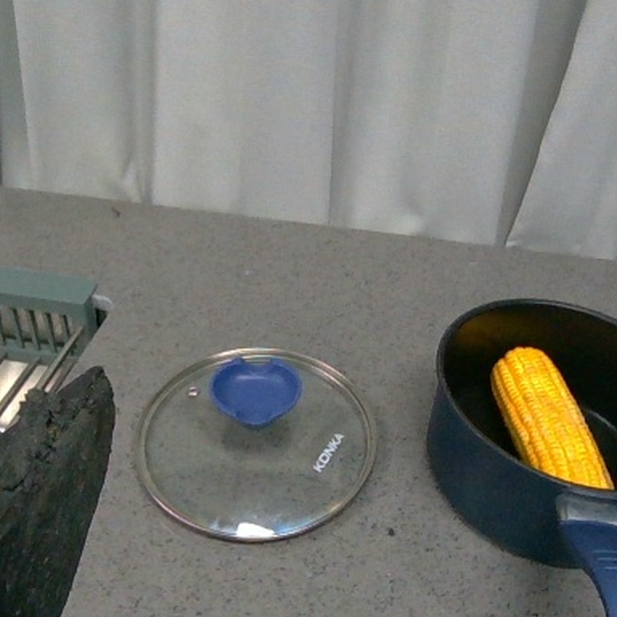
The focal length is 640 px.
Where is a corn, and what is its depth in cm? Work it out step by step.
Position in the image: (543, 416)
Edges: (515, 441), (579, 410)
Size in the image = √((579 − 515)² + (441 − 410)²) = 71 px
Actual size ≈ 4.6 cm
Depth = focal length × actual size / size in the image = 640 × 4.6 / 71 = 41.5 cm
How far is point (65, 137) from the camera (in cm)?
70.7
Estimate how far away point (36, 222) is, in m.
0.70
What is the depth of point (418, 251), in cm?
69.0
